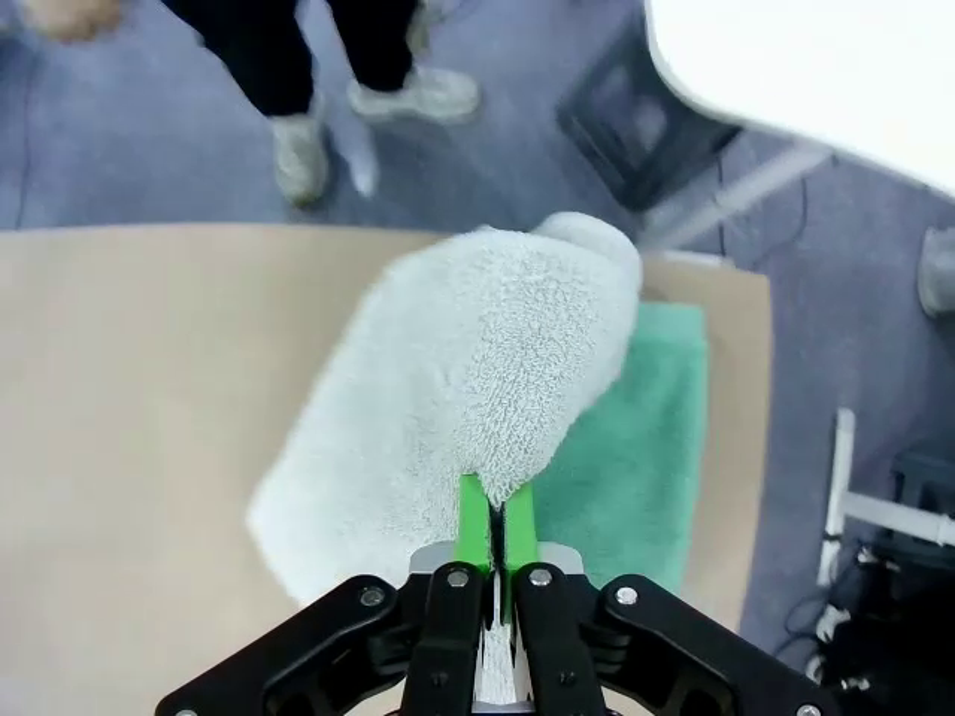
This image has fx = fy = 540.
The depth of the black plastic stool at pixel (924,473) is 113.5 cm.
